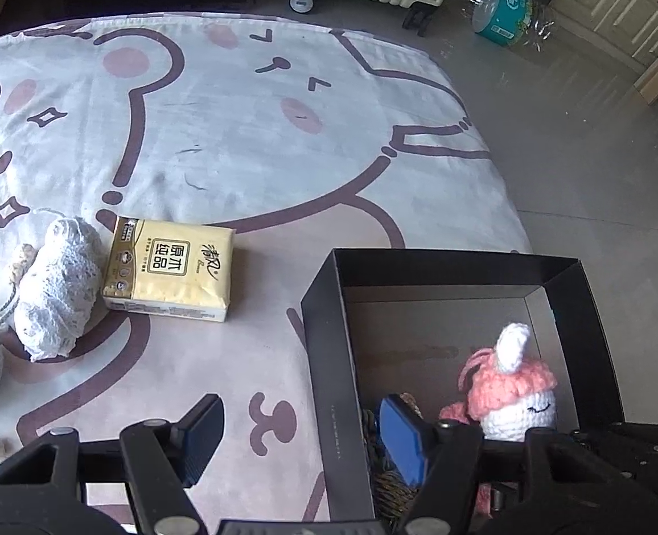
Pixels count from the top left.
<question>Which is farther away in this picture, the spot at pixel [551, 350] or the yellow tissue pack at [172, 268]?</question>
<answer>The spot at pixel [551, 350]</answer>
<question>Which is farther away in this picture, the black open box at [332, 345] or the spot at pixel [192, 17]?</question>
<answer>The spot at pixel [192, 17]</answer>
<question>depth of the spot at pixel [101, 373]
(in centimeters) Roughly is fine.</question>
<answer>About 21 centimeters</answer>
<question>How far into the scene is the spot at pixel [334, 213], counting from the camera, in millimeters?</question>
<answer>About 312 millimeters</answer>
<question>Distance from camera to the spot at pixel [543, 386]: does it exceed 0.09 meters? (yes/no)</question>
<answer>Yes</answer>
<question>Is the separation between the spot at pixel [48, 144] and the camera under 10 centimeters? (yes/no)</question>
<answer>No</answer>
